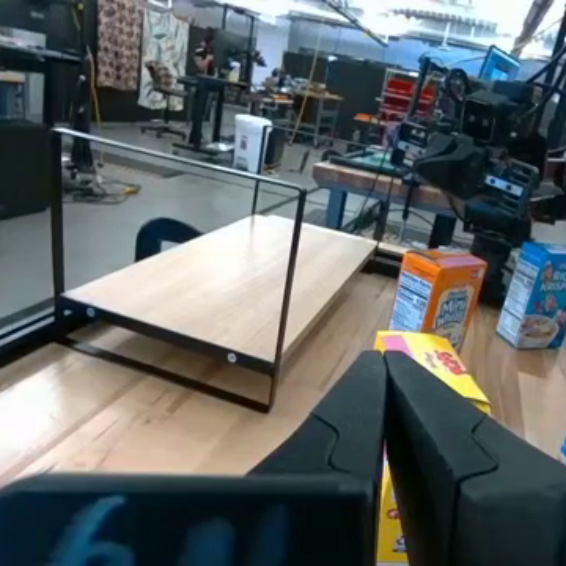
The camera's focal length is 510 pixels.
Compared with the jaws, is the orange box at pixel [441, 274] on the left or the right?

Right.

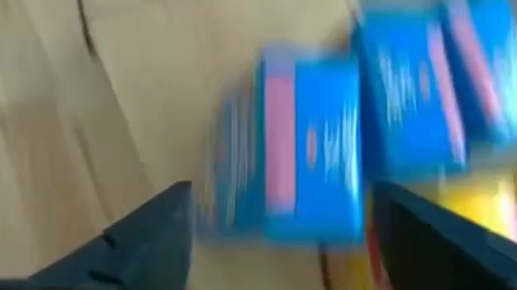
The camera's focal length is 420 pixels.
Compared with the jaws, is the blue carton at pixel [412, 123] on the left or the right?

Right.

